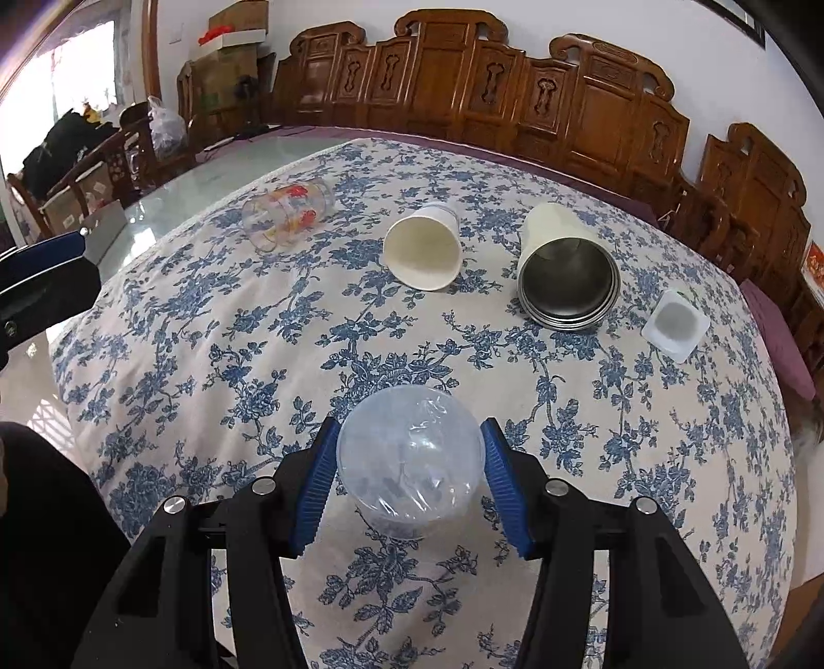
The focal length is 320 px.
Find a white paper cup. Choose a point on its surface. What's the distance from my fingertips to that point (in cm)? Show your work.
Where the fingertips would meet: at (412, 434), depth ≈ 12.9 cm
White paper cup: at (422, 245), depth ≈ 26.6 cm
Ahead = object depth - fingertip depth = 26.6 - 12.9 = 13.7 cm
Right of the fingertips ≈ 0.9 cm
Down from the fingertips ≈ -12.5 cm
Total distance = √(ahead² + right² + down²) = √(13.7² + 0.9² + (-12.5)²) = 18.6 cm
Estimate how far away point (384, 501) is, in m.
0.093
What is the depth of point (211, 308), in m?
0.261
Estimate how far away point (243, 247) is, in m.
0.328
